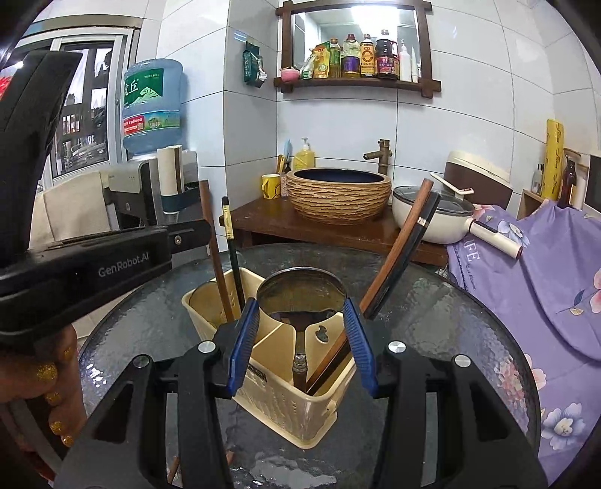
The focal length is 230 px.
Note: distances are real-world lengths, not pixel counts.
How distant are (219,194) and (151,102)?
0.473 metres

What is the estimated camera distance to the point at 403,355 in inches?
2.71

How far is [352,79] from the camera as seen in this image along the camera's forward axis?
76.5 centimetres

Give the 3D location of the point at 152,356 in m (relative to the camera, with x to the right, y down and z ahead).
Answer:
(-0.227, 0.173, 0.271)

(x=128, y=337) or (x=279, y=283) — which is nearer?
(x=279, y=283)

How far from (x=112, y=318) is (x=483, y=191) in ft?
3.609

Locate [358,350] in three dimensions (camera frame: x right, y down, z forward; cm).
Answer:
(2.4, 4.4, 8.6)

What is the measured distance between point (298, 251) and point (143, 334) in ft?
1.332

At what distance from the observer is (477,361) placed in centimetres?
24.7

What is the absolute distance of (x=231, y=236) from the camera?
210mm

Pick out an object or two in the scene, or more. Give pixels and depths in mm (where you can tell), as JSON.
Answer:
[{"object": "cream plastic utensil holder", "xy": [285, 398], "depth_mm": 122}, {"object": "woven basin", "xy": [340, 196], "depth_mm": 664}, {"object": "metal ladle", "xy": [300, 296], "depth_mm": 123}, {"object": "purple floral cloth", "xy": [544, 271]}, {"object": "round glass table", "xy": [450, 323]}, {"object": "white pan", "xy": [435, 218]}]

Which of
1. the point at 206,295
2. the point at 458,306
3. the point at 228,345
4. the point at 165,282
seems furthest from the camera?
the point at 165,282

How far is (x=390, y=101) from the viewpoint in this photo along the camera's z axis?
0.825 metres

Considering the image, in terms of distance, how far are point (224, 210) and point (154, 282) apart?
1.197 ft

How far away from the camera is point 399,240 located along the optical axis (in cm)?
13.9

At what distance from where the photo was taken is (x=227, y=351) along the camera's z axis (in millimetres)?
76

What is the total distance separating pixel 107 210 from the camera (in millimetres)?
764

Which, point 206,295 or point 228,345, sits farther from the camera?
point 206,295
